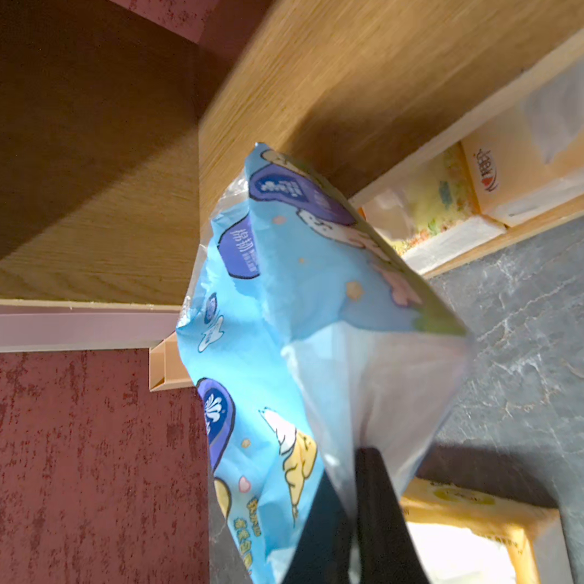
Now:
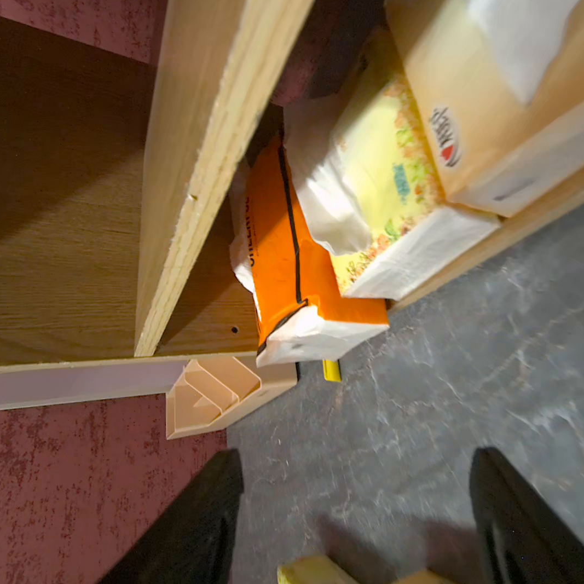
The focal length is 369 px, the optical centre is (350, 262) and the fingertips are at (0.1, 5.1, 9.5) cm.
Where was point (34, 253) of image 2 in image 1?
[119, 210]
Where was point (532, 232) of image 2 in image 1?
[524, 239]
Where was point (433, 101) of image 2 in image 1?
[479, 144]
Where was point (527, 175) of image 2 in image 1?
[536, 203]
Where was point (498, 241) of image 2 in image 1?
[500, 242]
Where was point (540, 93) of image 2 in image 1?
[556, 158]
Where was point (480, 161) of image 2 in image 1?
[511, 191]
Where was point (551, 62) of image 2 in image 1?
[566, 142]
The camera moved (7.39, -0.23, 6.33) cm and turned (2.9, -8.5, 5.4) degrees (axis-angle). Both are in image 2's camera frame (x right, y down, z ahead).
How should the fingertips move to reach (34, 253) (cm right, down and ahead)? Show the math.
Match in image 1: (119, 210)
Lens distortion: small
Without the rotation = (119, 210) rotated by (-2.9, 8.5, -5.4) degrees = (187, 250)
Shift in x = 187 − 34 = 153 px
Pixels from centre = 187 − 350 = -163 px
Depth = (focal length × move right − pixels from centre × move ahead) ÷ shift = (369 × 7.39 − (-163) × 6.33) ÷ 153 = (2726.91 − (-1031.79)) ÷ 153 = 3758.7 ÷ 153 = 24.6 cm
Right of the camera = (x − centre x) × depth ÷ focal length = (34 − 350) × 24.6 ÷ 369 = -21.1 cm
Down from the camera = (y − centre y) × depth ÷ focal length = (253 − 262) × 24.6 ÷ 369 = -0.6 cm
Offset = (right, down, depth) − fingertips = (-21.1, -0.6, 24.6) − (0.1, 5.1, 9.5) = (-21.2, -5.7, 15.1) cm
Between the fingers? no
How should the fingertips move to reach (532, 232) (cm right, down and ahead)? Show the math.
Match in image 1: (524, 239)
Lens distortion: small
Without the rotation = (524, 239) rotated by (-2.9, 8.5, -5.4) degrees = (593, 236)
Shift in x = 593 − 532 = 61 px
Pixels from centre = 593 − 350 = 243 px
Depth = (focal length × move right − pixels from centre × move ahead) ÷ shift = (369 × 7.39 − 243 × 6.33) ÷ 61 = (2726.91 − 1538.19) ÷ 61 = 1188.72 ÷ 61 = 19.5 cm
Right of the camera = (x − centre x) × depth ÷ focal length = (532 − 350) × 19.5 ÷ 369 = 9.6 cm
Down from the camera = (y − centre y) × depth ÷ focal length = (232 − 262) × 19.5 ÷ 369 = -1.6 cm
Offset = (right, down, depth) − fingertips = (9.6, -1.6, 19.5) − (0.1, 5.1, 9.5) = (9.5, -6.7, 10.0) cm
Between the fingers? no
